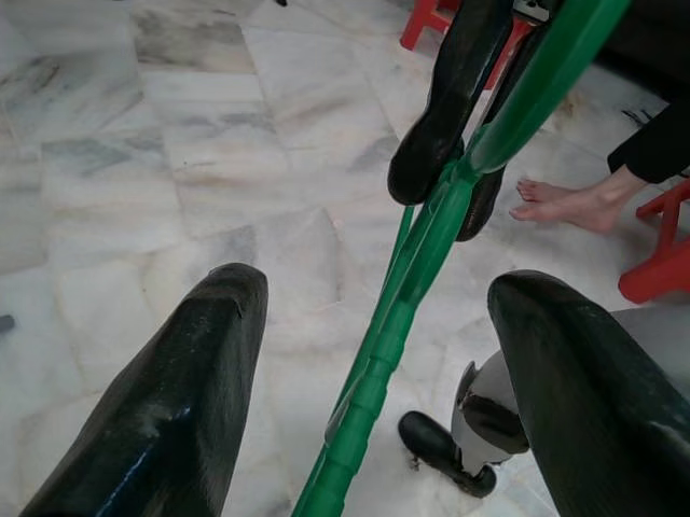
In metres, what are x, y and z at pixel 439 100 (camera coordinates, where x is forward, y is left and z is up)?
(0.137, -0.028, 0.049)

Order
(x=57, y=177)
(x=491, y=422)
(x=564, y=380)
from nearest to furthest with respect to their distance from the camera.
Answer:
(x=564, y=380) → (x=491, y=422) → (x=57, y=177)

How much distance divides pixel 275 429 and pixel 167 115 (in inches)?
32.13

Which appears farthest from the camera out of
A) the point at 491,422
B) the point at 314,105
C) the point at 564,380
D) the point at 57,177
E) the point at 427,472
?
the point at 314,105

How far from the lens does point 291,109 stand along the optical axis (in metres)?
1.192

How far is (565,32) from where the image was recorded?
0.062m

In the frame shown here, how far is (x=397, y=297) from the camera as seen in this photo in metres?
0.102

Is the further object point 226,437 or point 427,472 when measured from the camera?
point 427,472

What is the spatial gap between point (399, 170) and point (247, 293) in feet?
0.256

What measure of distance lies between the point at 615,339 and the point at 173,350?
67 millimetres

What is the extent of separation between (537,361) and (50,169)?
116.7 centimetres

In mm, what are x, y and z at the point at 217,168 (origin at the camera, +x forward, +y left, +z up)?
(1051, 318, 211)

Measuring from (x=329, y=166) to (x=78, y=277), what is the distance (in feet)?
2.014

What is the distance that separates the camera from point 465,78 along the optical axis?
0.134 meters

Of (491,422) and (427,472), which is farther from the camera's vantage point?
(427,472)

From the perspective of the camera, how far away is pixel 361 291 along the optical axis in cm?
95.2

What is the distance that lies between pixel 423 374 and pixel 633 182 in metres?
0.602

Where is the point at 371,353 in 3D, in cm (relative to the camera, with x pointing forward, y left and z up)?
(10.2, -0.5, -2.3)

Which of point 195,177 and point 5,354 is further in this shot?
point 195,177

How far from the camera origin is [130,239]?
928mm

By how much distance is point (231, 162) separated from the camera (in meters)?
1.068

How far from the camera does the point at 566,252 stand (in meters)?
1.101

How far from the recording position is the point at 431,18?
134.0cm
